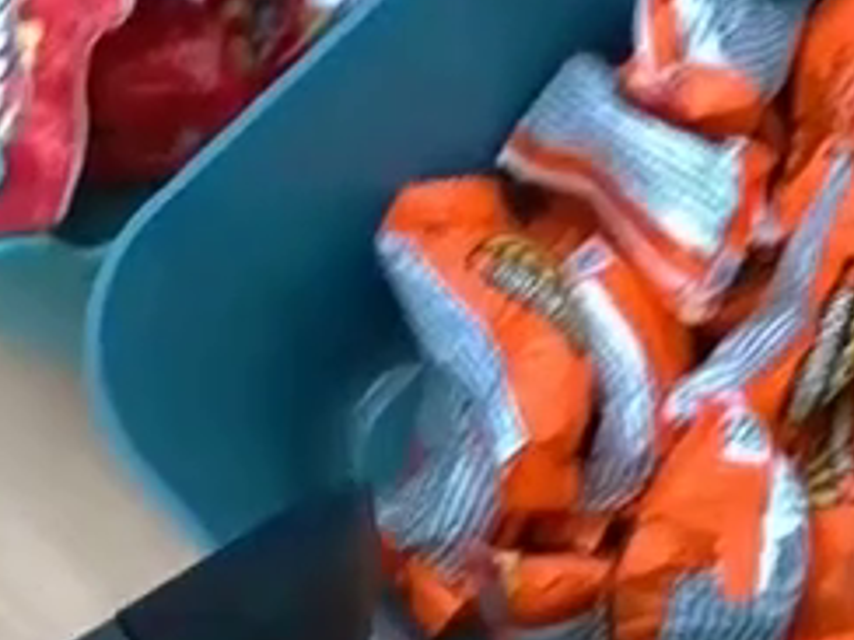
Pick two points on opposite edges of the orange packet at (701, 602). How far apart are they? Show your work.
Real size ~ 3.0 cm
Edges: (617, 572), (785, 632)
Apparent size = sqrt((785 - 617)**2 + (632 - 572)**2) = 178 px
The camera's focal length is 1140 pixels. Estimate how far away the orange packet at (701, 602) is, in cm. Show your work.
Depth = focal length * real size / apparent size = 1140 * 3.0 / 178 = 19.2 cm
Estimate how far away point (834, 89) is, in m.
0.223
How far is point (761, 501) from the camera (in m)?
0.190
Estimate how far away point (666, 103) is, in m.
0.219
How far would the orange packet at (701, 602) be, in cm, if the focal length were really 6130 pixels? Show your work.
Depth = focal length * real size / apparent size = 6130 * 3.0 / 178 = 103.3 cm
